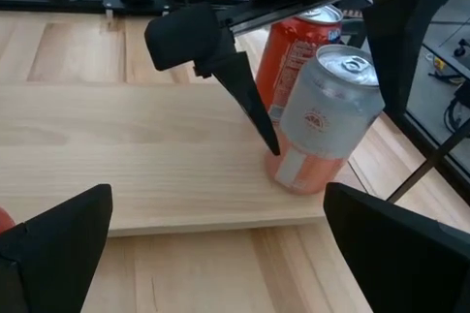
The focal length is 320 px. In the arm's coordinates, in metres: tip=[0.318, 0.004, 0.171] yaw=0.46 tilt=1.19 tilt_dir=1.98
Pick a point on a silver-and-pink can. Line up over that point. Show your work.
Silver-and-pink can: at (323, 118)
Where the gripper would land: below the image
Gap right in the image ≈ 0.091 m
Gap up in the image ≈ 0.113 m
Image right, in the arm's axes = (cos(yaw), sin(yaw)) = (cos(0.46), sin(0.46)) = (0.896, 0.444)
Image up, in the arm's axes = (-sin(yaw), cos(yaw)) = (-0.444, 0.896)
Move = gap right · image right + gap up · image up = 0.091 · (0.896, 0.444) + 0.113 · (-0.444, 0.896) = (0.031, 0.142) m
New position = tip + move = (0.318, 0.004) + (0.031, 0.142) = (0.349, 0.146) m
Distance to move = √(0.031² + 0.142²) = 0.145 m
Lined up to begin with (within 0.02 m)? 0.145 ≥ 0.02, so no
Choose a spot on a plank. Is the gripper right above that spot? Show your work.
Plank: at (108, 148)
Where the gripper would land: below the image
Gap right in the image ≈ -0.080 m
Gap up in the image ≈ 0.156 m
Image right, in the arm's axes = (cos(yaw), sin(yaw)) = (cos(0.46), sin(0.46)) = (0.896, 0.444)
Image up, in the arm's axes = (-sin(yaw), cos(yaw)) = (-0.444, 0.896)
Move = gap right · image right + gap up · image up = -0.080 · (0.896, 0.444) + 0.156 · (-0.444, 0.896) = (-0.141, 0.104) m
New position = tip + move = (0.318, 0.004) + (-0.141, 0.104) = (0.177, 0.108) m
Distance to move = √((-0.141)² + 0.104²) = 0.175 m
Lined up (within 0.02 m)? 0.175 ≥ 0.02, so no
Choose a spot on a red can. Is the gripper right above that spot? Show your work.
Red can: at (287, 46)
Where the gripper would land: below the image
Gap right in the image ≈ 0.082 m
Gap up in the image ≈ 0.207 m
Image right, in the arm's axes = (cos(yaw), sin(yaw)) = (cos(0.46), sin(0.46)) = (0.896, 0.444)
Image up, in the arm's axes = (-sin(yaw), cos(yaw)) = (-0.444, 0.896)
Move = gap right · image right + gap up · image up = 0.082 · (0.896, 0.444) + 0.207 · (-0.444, 0.896) = (-0.018, 0.222) m
New position = tip + move = (0.318, 0.004) + (-0.018, 0.222) = (0.300, 0.226) m
Distance to move = √((-0.018)² + 0.222²) = 0.223 m
Lined up (within 0.02 m)? 0.223 ≥ 0.02, so no
